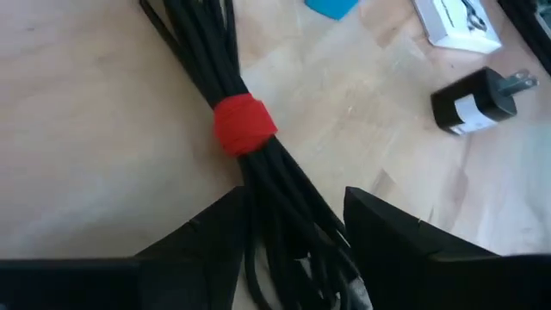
### I need the approach-axis distance from the fingertips to the small black cube-like plug at (x=473, y=103). (in centimeters)
The gripper's remaining advance to be level with the small black cube-like plug at (x=473, y=103) is 8.4cm.

### Horizontal and vertical move so the jaws point at the small black cube-like plug at (x=473, y=103) in centimeters?
Relative to where the gripper currently aims, the small black cube-like plug at (x=473, y=103) lies 11.9cm right and 2.2cm up.

